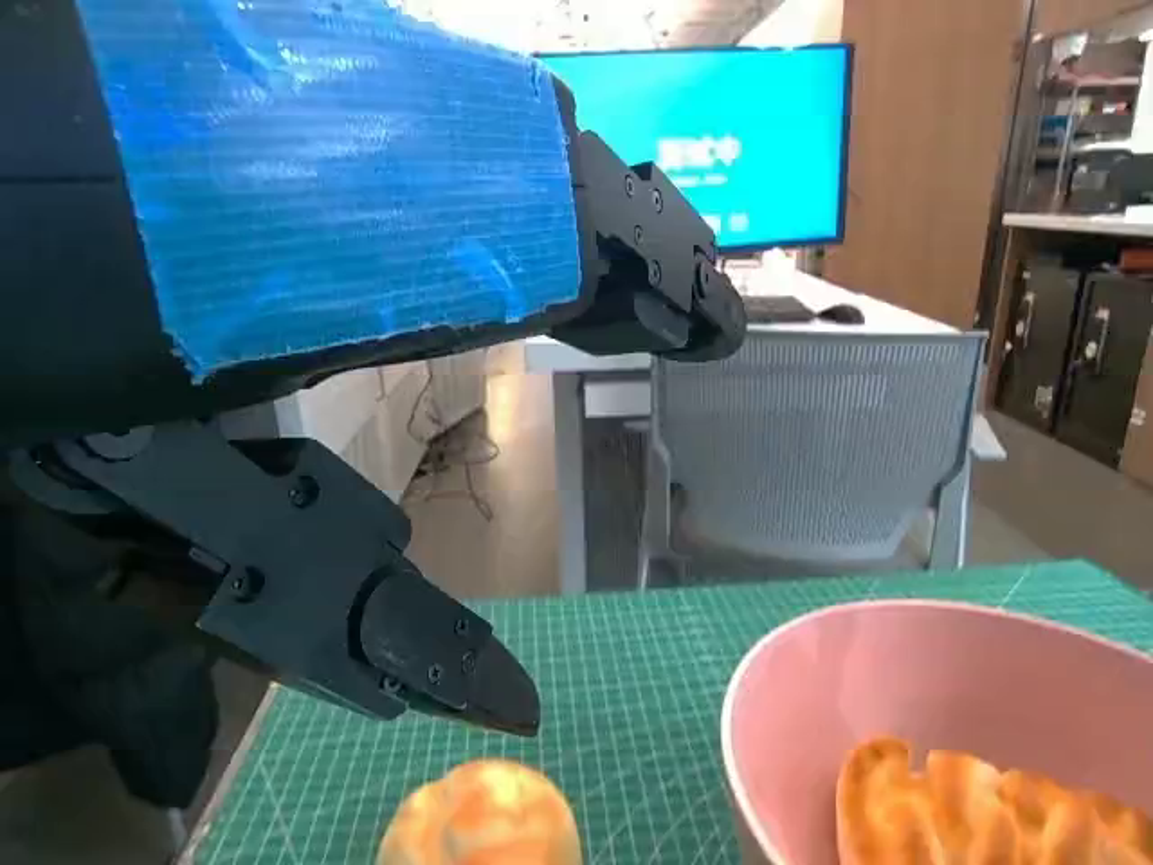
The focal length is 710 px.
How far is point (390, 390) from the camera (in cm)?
214.6
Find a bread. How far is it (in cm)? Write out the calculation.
Location: (494, 810)
Edges: (397, 812), (570, 812)
Size in pixels = 570 - 397 = 173 px
Actual size ≈ 6.9 cm
Distance from the camera = focal length · actual size / size in pixels = 710 · 6.9 / 173 = 28.3 cm
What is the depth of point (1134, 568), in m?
1.886
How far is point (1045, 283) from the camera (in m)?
2.819
